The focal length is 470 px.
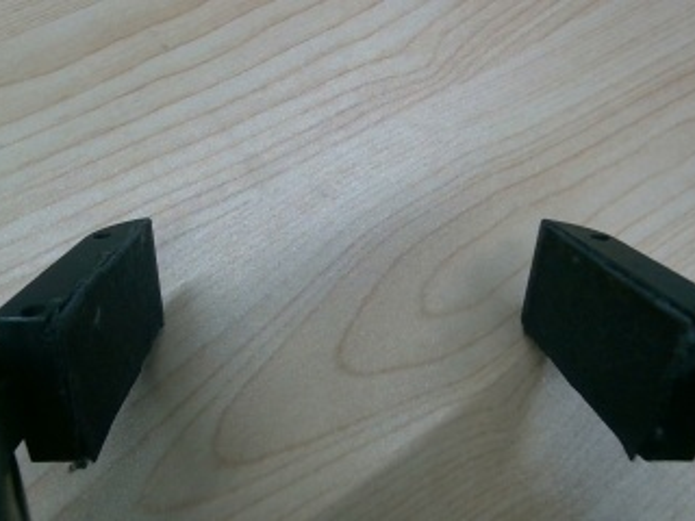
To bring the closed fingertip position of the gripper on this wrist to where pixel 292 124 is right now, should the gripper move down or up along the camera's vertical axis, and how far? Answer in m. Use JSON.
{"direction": "up", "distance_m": 0.038}

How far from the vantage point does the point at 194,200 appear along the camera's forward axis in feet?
0.367

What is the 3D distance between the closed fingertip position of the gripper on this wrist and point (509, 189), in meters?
0.044

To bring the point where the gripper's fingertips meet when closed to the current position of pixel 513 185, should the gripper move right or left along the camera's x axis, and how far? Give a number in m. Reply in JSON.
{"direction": "right", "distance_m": 0.040}

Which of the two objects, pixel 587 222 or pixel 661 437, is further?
pixel 587 222

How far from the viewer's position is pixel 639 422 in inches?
2.81

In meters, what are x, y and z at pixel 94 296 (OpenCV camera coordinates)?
(-0.037, 0.005, 0.065)

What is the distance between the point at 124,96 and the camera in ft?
0.402

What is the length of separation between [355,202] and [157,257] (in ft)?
0.159

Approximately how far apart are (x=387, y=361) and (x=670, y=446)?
48mm

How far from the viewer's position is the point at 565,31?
145 mm

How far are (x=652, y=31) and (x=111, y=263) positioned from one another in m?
0.165

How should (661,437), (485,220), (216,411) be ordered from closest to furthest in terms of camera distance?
(661,437), (216,411), (485,220)

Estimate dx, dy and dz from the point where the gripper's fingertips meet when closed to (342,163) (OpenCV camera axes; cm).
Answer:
(-0.3, -2.6, 0.7)

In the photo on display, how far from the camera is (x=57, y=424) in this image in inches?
2.37

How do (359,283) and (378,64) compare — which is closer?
(359,283)

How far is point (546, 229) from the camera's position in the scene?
9.0cm

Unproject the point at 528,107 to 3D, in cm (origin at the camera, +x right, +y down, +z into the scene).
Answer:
(4.9, -4.2, 13.2)

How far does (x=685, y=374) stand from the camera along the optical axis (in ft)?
0.215

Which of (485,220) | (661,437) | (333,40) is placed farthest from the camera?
(333,40)

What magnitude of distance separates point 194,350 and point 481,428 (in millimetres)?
61

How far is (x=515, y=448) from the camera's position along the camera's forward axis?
0.096m

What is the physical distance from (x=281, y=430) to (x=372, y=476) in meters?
0.020

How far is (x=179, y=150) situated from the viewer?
11.7 cm

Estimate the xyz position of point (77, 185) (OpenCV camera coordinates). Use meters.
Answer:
(-0.066, -0.018, 0.111)

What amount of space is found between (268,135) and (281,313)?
0.048m

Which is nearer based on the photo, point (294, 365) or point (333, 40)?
point (294, 365)
